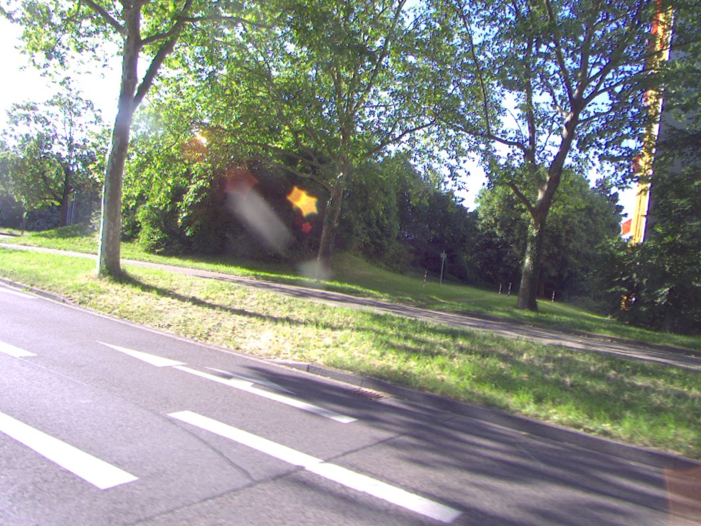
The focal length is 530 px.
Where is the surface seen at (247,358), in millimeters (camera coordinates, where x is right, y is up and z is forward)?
(-1705, -1521, 8805)

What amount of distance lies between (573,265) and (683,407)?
41.9 m

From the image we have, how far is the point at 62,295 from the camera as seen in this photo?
43.4ft

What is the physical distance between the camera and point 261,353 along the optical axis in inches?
360

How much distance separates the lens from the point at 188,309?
41.9 feet

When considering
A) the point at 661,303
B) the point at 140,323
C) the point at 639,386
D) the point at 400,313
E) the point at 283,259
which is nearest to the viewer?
the point at 639,386

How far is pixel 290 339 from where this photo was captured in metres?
9.93

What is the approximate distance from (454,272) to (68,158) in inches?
1711

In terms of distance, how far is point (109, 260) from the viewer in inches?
604

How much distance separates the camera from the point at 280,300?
47.1ft

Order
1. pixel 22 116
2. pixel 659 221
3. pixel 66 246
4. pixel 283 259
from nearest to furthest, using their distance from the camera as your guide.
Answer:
pixel 659 221 → pixel 283 259 → pixel 66 246 → pixel 22 116

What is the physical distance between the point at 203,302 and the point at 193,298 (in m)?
0.46

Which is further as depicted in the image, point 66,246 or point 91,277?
point 66,246

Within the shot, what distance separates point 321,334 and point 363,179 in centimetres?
1796

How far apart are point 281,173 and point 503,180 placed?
51.9ft

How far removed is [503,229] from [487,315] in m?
34.1

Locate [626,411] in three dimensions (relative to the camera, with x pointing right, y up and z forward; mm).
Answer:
(3564, -1846, 6579)

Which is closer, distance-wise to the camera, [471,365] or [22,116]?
[471,365]

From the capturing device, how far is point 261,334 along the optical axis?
10.5 m

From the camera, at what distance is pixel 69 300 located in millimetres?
12675

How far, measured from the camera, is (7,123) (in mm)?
42563

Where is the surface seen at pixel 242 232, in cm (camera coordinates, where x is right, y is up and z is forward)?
(-640, 176, 3176)

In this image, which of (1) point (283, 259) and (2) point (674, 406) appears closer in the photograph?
(2) point (674, 406)
